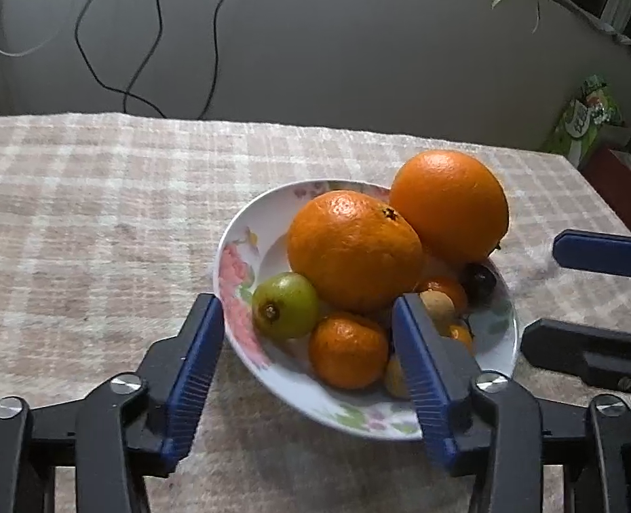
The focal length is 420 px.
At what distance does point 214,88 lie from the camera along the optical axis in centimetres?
60.6

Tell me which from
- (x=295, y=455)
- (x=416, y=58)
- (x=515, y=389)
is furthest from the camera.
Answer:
(x=416, y=58)

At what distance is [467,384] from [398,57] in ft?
2.19

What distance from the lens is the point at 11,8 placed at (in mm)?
394

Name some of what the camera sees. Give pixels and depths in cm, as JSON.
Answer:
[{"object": "dark fruit", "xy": [480, 282], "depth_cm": 23.1}]

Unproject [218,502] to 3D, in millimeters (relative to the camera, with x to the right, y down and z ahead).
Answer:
(-41, 109, 157)

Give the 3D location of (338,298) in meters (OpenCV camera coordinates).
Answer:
(0.011, 0.021, 0.204)

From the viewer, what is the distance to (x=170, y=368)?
0.291 feet

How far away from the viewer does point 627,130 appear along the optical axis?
0.80m

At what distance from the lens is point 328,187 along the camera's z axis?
27.7 cm

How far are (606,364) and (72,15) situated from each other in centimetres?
63.7

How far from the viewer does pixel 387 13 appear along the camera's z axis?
566mm

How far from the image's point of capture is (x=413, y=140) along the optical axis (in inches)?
16.49

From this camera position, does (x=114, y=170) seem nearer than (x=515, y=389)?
No

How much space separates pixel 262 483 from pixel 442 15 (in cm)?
69.4

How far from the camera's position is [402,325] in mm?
112

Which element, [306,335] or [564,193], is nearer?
[306,335]

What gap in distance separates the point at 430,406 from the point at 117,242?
0.22 m
